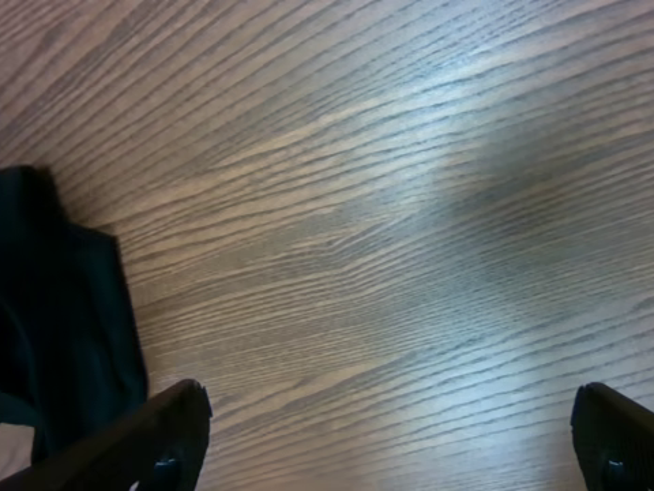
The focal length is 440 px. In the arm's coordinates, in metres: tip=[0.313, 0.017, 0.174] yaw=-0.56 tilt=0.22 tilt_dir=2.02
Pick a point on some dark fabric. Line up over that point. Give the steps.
Dark fabric: pixel (49, 355)
Going straight down, the gripper lands at: (448, 209)
Gap right in the picture ≈ -0.285 m
Gap up in the picture ≈ -0.115 m
Picture right, in the arm's axes = (cos(yaw), sin(yaw)) = (cos(-0.56), sin(-0.56)) = (0.847, -0.531)
Picture up, in the arm's axes = (-sin(yaw), cos(yaw)) = (0.531, 0.847)
Move = gap right × picture right + gap up × picture up = -0.285 × (0.847, -0.531) + (-0.115) × (0.531, 0.847) = (-0.302, 0.054) m
Goal = tip + move = (0.313, 0.017) + (-0.302, 0.054) = (0.011, 0.071) m
Distance to move = √((-0.302)² + 0.054²) = 0.307 m
Already lined up (within 0.02 m)? 0.307 ≥ 0.02, so no
